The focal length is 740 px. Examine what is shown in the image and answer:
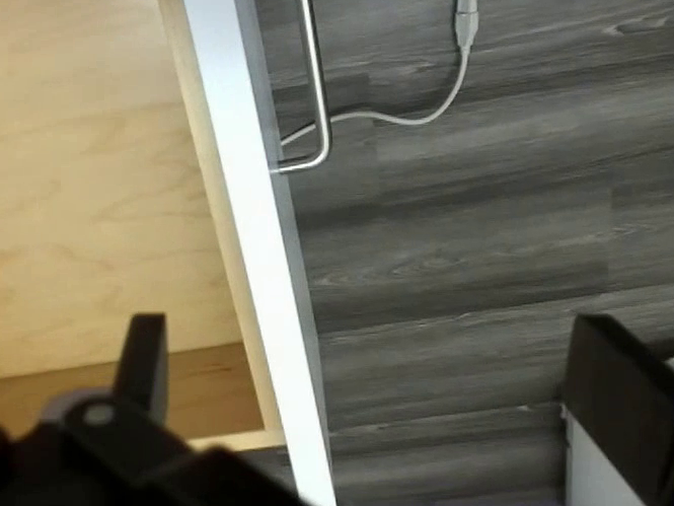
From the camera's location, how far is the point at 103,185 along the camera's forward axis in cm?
41.2

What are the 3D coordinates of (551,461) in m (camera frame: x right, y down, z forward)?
(0.425, 0.423, 1.583)

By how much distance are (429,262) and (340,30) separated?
0.42 metres

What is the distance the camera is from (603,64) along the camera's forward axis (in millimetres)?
1167

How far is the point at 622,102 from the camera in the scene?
1.20 meters

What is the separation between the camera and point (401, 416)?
148.2 centimetres

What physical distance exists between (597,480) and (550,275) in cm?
43.4

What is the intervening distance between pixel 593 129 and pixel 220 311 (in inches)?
35.93

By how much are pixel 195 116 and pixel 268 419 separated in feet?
0.59

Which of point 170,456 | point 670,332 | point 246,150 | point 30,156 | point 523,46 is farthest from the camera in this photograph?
point 670,332

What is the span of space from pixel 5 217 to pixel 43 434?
34.1 centimetres

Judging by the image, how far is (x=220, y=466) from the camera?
93 mm

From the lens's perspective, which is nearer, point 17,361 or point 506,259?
point 17,361

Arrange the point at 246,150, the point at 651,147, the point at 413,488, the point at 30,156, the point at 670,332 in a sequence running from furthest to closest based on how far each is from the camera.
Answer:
the point at 413,488, the point at 670,332, the point at 651,147, the point at 30,156, the point at 246,150

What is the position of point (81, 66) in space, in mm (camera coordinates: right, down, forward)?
(-135, -99, 379)

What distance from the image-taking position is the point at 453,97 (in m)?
1.16

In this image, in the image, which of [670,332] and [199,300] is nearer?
[199,300]

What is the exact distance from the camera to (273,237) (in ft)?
1.05

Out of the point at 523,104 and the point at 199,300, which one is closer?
the point at 199,300

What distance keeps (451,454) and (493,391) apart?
0.17 metres

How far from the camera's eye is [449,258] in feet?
4.27

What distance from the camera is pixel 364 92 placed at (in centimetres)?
113.2

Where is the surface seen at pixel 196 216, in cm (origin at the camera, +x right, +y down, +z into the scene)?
(-8.3, -2.1, 42.8)
